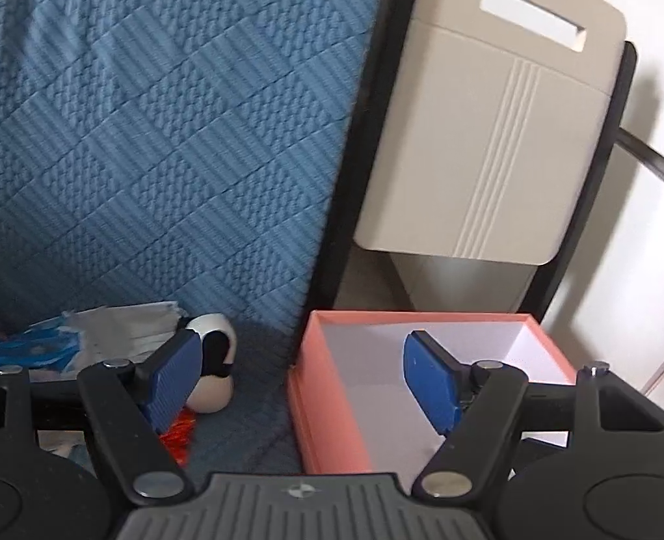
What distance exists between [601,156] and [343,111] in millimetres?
363

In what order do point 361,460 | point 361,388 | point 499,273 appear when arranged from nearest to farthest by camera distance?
point 361,460
point 361,388
point 499,273

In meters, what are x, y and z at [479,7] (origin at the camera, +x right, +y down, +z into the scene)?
(0.152, -0.258, 0.419)

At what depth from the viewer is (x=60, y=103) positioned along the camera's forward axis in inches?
14.60

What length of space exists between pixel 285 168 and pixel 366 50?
134 millimetres

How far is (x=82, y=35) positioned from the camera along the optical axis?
1.133 feet

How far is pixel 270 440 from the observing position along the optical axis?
1.616ft

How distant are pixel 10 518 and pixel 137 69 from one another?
408 millimetres

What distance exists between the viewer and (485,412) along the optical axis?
85 millimetres

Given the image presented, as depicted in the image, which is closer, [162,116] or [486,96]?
[162,116]

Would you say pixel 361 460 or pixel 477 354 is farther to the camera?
pixel 477 354

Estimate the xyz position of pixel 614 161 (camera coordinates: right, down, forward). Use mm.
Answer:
(462, -166, 680)

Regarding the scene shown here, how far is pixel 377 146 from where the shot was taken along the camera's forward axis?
46.0 centimetres

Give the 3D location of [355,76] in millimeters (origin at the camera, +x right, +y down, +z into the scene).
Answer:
(22, -172, 411)

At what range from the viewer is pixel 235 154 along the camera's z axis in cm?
43.6

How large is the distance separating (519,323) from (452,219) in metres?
0.19

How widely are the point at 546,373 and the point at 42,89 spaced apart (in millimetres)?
649

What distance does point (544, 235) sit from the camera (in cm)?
59.1

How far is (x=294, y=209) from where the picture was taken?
0.47 metres

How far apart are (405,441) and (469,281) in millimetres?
621

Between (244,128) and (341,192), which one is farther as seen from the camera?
(341,192)

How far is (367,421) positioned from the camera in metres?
0.56

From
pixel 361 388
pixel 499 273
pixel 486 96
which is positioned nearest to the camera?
pixel 486 96
